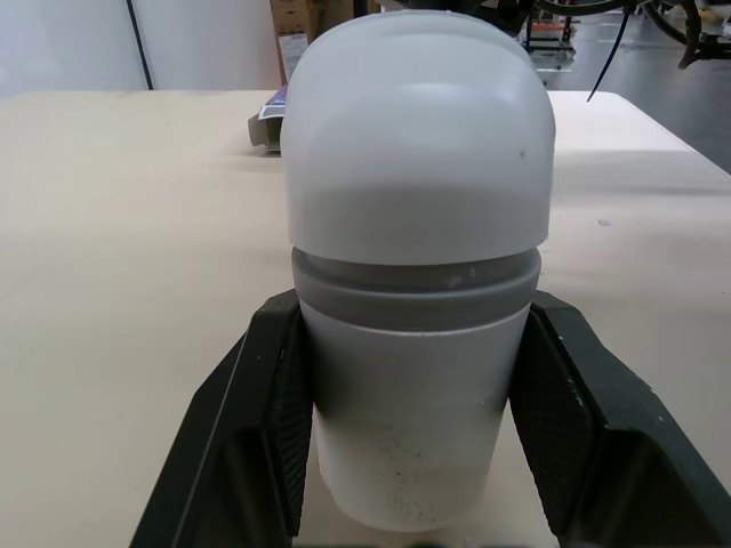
real distance the surface at x=520, y=257 to the surface at x=332, y=207 ... 3 centimeters
the surface at x=402, y=365 depth value ... 7 centimeters
depth to the surface at x=487, y=289 ... 6 centimeters
Euclidean distance the surface at x=272, y=490 to the surface at x=336, y=296 ... 3 centimeters
distance from the surface at x=362, y=365 to the surface at x=487, y=289 ... 2 centimeters
the surface at x=332, y=207 observed depth ... 6 centimeters
